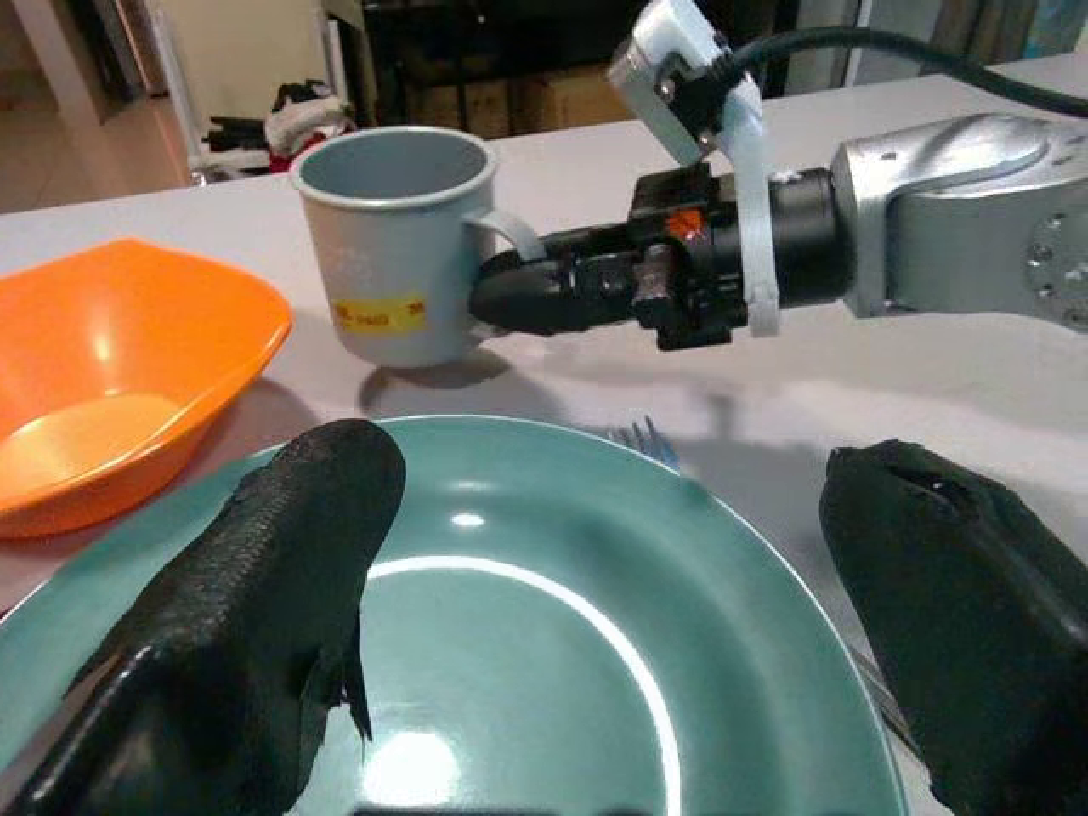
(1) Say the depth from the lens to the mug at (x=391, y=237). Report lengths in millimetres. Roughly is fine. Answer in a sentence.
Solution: The range from the camera to the mug at (x=391, y=237) is 259 millimeters.
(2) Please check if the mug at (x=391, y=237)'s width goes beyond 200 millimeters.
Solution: No.
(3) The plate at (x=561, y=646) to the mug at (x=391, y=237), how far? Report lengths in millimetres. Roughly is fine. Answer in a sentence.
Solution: The direct distance between the plate at (x=561, y=646) and the mug at (x=391, y=237) works out to 159 millimeters.
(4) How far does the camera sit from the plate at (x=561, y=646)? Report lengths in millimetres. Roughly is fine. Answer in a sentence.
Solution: The camera is separated from the plate at (x=561, y=646) by 200 millimeters.
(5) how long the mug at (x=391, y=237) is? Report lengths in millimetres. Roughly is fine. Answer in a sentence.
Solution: Taking its longest dimension, the mug at (x=391, y=237) measures about 106 millimeters.
